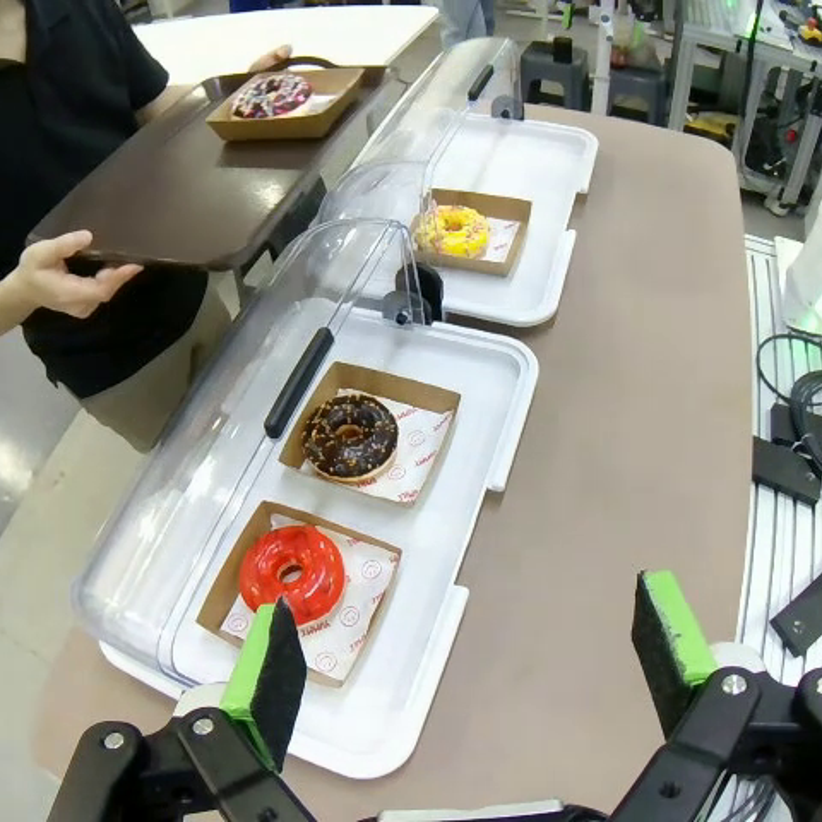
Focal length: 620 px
Which way would a fan aimed from the red-glazed donut @ (295,548) at the yellow donut @ (451,230) push the air, left or right as seen by the camera?
Answer:
Right
Which way could the red-glazed donut @ (295,548) slide in the image and risk hitting the yellow donut @ (451,230), right or left?
Answer:
Right
